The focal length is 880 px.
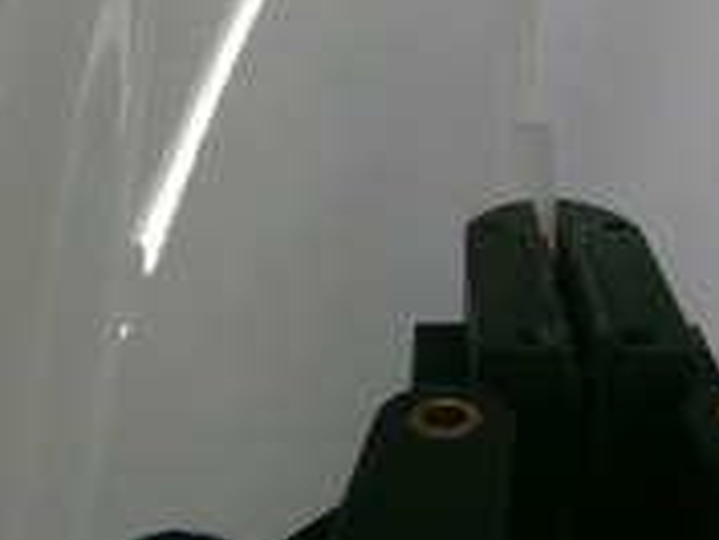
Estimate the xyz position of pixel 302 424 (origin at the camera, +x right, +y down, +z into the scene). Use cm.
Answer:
(-1.0, 2.9, 17.3)

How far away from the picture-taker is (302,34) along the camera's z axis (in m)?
0.197

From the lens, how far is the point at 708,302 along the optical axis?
0.158m

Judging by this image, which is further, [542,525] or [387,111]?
[387,111]

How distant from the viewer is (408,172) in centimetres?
18.3

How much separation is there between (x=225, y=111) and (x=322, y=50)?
25 millimetres

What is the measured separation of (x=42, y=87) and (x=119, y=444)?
0.086 m

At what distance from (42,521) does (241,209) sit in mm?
71

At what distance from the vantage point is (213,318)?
0.604 ft

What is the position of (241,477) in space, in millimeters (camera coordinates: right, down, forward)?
(-22, 39, 173)

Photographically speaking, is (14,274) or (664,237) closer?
(664,237)

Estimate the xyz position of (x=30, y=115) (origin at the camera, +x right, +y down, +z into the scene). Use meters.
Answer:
(-0.075, -0.036, 0.210)

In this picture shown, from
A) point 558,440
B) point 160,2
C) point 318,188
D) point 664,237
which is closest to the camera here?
point 558,440

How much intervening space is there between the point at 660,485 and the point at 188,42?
0.159 metres

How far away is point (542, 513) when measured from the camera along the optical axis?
7.8cm

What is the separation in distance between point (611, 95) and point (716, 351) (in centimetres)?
5.6

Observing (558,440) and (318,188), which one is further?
(318,188)

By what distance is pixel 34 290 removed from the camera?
0.197 meters

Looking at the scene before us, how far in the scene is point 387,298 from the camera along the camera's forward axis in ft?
0.580

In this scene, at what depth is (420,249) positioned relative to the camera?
0.584ft

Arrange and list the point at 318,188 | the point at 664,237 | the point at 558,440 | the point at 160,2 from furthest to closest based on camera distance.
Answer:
1. the point at 160,2
2. the point at 318,188
3. the point at 664,237
4. the point at 558,440

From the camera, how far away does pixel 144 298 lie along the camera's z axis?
18.9 centimetres

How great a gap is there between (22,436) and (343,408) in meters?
0.066
